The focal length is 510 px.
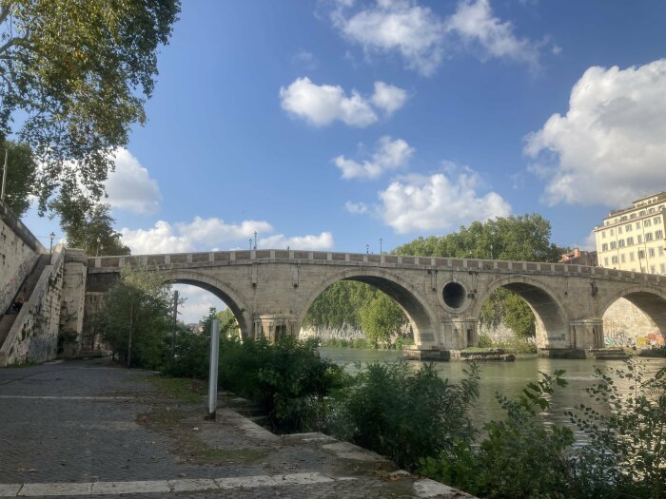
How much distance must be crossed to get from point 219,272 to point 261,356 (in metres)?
23.3

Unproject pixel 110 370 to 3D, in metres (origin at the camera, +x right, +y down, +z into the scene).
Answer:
(-6.25, 3.40, 14.34)

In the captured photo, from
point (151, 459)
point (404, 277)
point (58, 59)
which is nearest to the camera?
point (151, 459)

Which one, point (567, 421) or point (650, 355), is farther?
point (650, 355)

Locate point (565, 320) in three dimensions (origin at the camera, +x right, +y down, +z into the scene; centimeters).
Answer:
(1886, 578, 4128)

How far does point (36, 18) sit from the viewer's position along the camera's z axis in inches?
405

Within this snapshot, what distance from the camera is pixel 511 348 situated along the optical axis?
148ft

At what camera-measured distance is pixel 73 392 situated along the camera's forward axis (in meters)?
8.72

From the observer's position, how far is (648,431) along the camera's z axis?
4250 millimetres

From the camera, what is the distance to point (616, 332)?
56938 millimetres

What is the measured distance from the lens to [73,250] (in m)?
23.6

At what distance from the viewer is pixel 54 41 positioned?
10086 mm

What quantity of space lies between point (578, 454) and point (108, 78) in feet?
38.2

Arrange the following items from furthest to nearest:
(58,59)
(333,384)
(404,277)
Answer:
(404,277), (58,59), (333,384)

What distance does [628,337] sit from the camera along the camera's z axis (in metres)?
53.8

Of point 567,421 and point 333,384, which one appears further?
point 567,421

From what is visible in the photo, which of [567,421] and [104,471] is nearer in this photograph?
[104,471]

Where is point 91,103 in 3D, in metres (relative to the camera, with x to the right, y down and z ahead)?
(-5.58, -3.39, 11.77)

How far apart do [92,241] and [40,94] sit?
31137 mm

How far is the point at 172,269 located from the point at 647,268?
5687 centimetres

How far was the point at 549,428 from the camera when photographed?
9859 millimetres

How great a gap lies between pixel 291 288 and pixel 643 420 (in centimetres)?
2855

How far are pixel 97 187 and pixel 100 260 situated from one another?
13.6m
